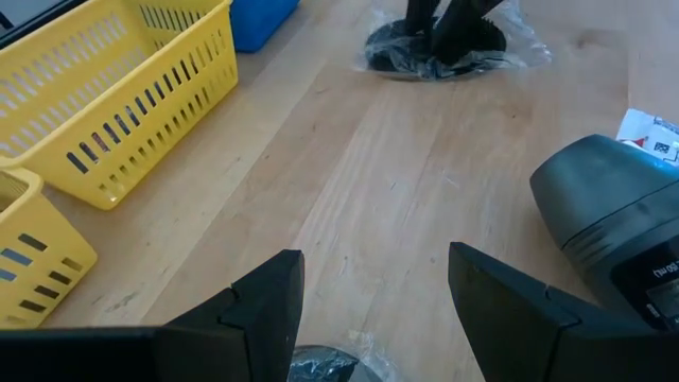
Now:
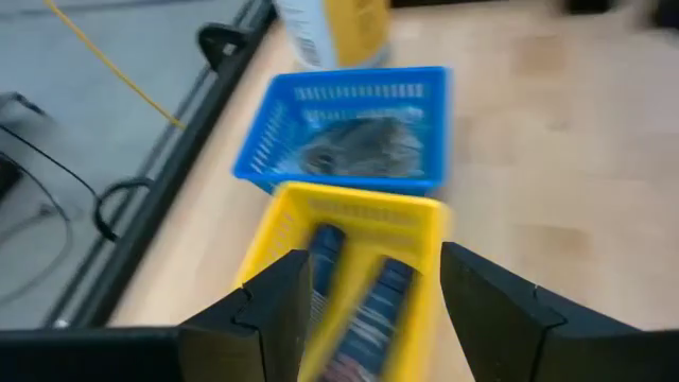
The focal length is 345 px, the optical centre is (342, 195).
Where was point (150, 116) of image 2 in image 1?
hidden
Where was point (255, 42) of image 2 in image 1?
out of view
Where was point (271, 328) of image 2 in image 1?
on the gripper
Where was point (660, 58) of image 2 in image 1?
out of view
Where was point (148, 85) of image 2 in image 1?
hidden
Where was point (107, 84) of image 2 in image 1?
hidden
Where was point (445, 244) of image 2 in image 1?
on the gripper
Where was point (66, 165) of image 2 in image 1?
hidden
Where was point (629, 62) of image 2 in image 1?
out of view
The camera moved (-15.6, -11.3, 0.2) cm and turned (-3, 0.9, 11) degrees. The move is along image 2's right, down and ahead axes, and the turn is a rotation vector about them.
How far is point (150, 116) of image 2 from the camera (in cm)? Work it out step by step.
Match in image 1: hidden, so can't triangulate
Estimated depth ≈ 170.7 cm
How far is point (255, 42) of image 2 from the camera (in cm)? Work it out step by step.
Match in image 1: out of view, so can't triangulate
Estimated depth ≈ 40.3 cm
